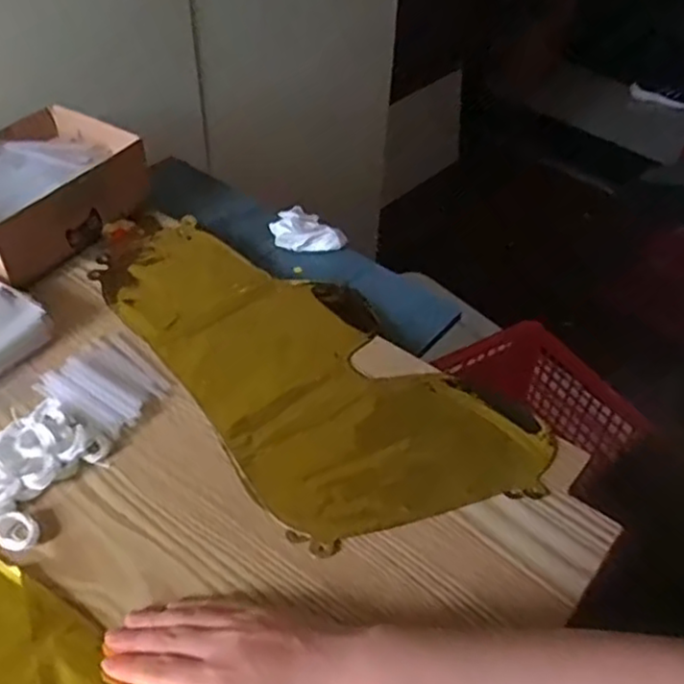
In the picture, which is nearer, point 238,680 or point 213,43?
point 238,680

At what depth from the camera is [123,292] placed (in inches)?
25.66

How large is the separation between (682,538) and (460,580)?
1.623 ft

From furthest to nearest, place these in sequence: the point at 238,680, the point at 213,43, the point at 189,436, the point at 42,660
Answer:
the point at 213,43, the point at 189,436, the point at 42,660, the point at 238,680

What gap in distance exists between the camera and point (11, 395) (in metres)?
0.563

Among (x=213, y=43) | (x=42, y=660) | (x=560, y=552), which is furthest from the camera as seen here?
(x=213, y=43)

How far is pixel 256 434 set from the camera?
54.2 cm

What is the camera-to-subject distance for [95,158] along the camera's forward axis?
0.709 metres

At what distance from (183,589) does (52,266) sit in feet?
1.137

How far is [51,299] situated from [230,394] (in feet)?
0.666

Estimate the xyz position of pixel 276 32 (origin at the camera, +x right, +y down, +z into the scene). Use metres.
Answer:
(-0.133, -0.624, 1.456)

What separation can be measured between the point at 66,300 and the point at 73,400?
0.133 metres

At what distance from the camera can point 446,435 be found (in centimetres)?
52.8

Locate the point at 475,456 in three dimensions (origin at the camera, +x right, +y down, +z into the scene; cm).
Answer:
(9.6, 8.3, 52.2)

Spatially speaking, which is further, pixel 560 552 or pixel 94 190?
pixel 94 190

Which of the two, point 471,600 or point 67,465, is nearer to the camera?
point 471,600

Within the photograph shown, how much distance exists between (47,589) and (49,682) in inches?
2.32

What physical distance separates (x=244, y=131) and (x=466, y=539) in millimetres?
1338

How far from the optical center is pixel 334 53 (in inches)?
57.35

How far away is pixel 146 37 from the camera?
98.9 centimetres

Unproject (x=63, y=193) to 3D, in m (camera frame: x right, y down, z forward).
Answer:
(-0.255, -0.136, 0.662)

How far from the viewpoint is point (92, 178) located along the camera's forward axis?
2.251 feet

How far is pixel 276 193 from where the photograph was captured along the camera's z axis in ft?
5.597
